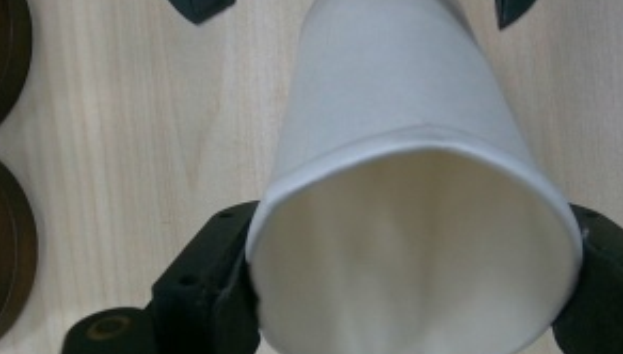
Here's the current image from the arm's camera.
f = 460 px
Q1. How far is the surface at (146, 133) from me, looking through this camera? Reply in plain English.
A1. In this image, the depth of the surface at (146, 133) is roughly 222 millimetres.

Q2. Does the surface at (218, 203) lie farther from the camera than the surface at (139, 323)? (Y/N)
A2. Y.

Q3. How far from the camera would you say the surface at (1, 188) is? Reply in plain English.
A3. The depth of the surface at (1, 188) is 228 millimetres.

Q4. Estimate how far from the lens the surface at (186, 139) is. Reply in plain English.
A4. The surface at (186, 139) lies at roughly 216 millimetres from the camera.

Q5. In this picture, how far from the camera is the surface at (489, 129)? Reply in plain English.
A5. The depth of the surface at (489, 129) is 68 millimetres.

Q6. At what distance from the camera does the surface at (574, 280) appear? Reply in plain English.
A6. From the viewpoint of this photo, the surface at (574, 280) is 74 millimetres away.

